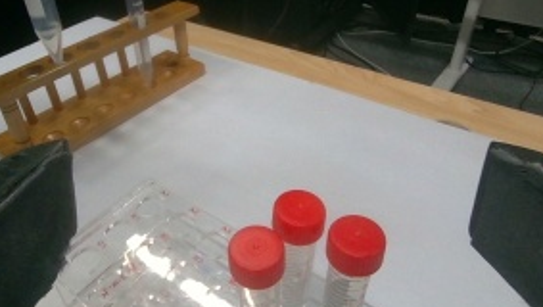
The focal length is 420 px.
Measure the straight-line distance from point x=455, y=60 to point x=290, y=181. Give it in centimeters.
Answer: 152.2 centimeters
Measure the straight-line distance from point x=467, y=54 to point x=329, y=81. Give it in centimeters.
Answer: 154.0 centimeters
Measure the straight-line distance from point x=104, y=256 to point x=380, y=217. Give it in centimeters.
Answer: 20.8 centimeters
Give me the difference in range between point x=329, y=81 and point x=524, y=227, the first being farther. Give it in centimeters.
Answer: 44.9 centimeters
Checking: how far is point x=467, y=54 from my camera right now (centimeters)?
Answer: 183.2 centimeters
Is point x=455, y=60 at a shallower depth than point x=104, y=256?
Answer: no
